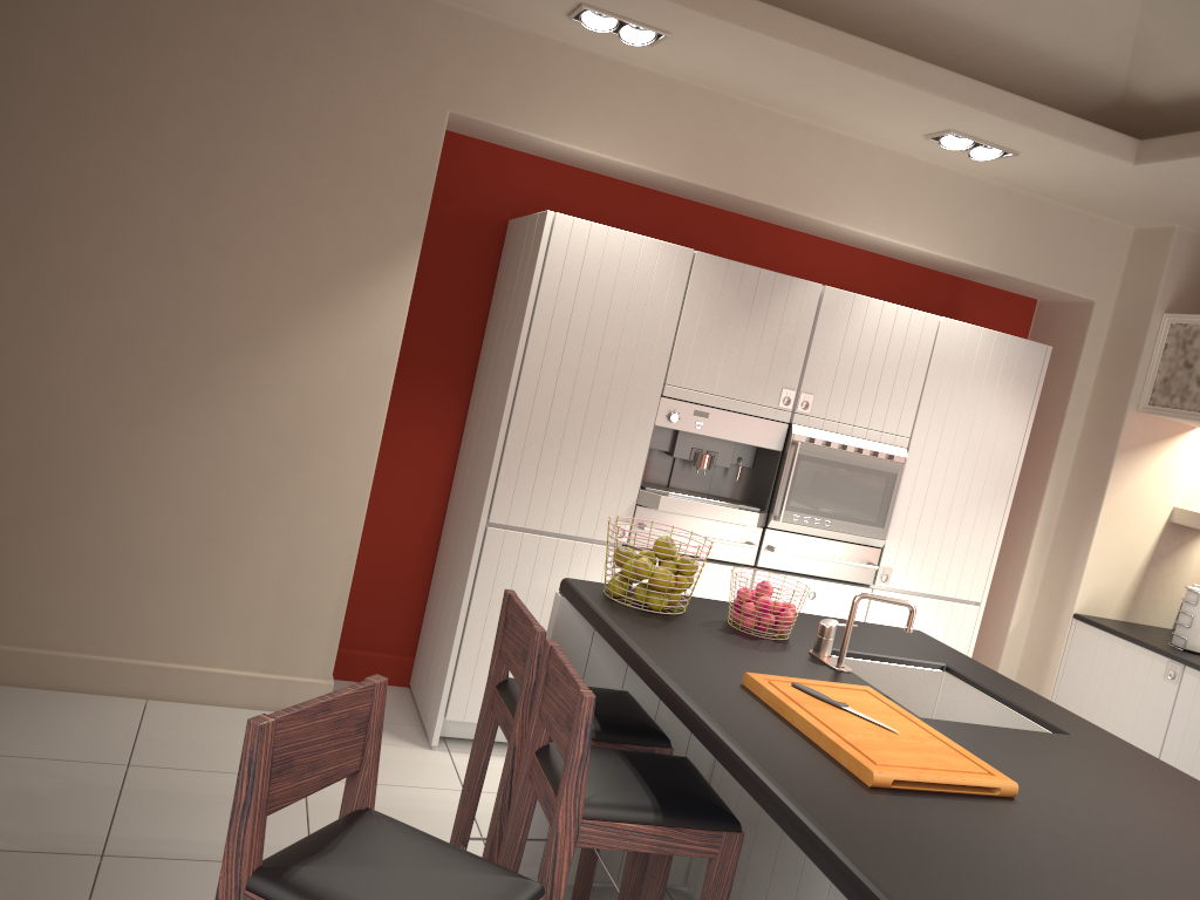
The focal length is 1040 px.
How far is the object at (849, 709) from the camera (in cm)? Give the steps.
Edge pixels: (791, 683), (899, 732)
Actual span ~ 28.1 cm
Span in the image = sqrt((899 - 791)**2 + (732 - 683)**2) = 119 px
Depth = focal length * actual span / span in the image = 1040 * 28.1 / 119 = 245.6 cm
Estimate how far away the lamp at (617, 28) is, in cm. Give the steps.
Edge pixels: (572, 13), (657, 42)
Actual span ~ 34.5 cm
Span in the image = sqrt((657 - 572)**2 + (42 - 13)**2) = 90 px
Depth = focal length * actual span / span in the image = 1040 * 34.5 / 90 = 398.7 cm
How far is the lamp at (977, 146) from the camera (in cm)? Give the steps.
Edge pixels: (929, 135), (1016, 153)
Actual span ~ 38.9 cm
Span in the image = sqrt((1016 - 929)**2 + (153 - 135)**2) = 89 px
Depth = focal length * actual span / span in the image = 1040 * 38.9 / 89 = 454.6 cm
